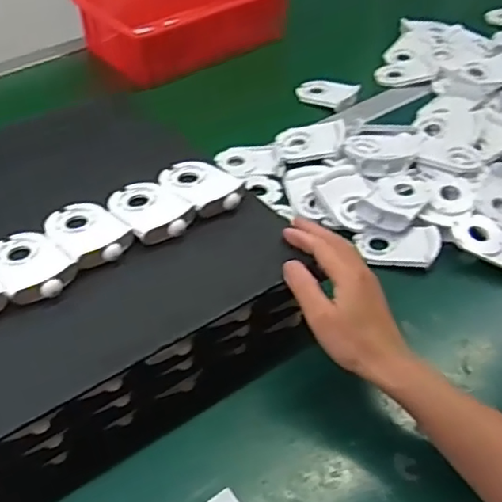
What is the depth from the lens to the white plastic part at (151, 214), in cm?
53.8
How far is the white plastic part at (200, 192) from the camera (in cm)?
56.1
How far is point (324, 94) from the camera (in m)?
0.840
